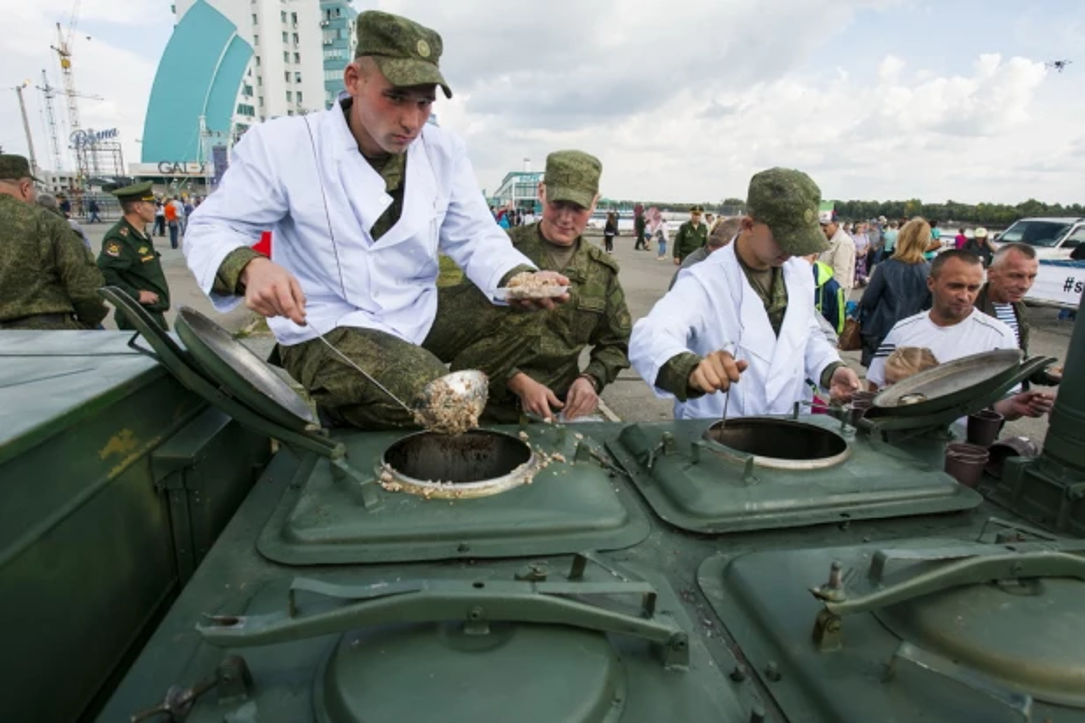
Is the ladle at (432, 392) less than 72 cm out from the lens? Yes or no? no
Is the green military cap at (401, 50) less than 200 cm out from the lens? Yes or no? yes
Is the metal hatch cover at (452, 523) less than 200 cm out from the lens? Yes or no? yes
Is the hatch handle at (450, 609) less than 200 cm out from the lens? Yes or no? yes
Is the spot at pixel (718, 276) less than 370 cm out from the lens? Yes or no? yes
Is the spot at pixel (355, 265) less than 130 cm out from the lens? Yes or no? no
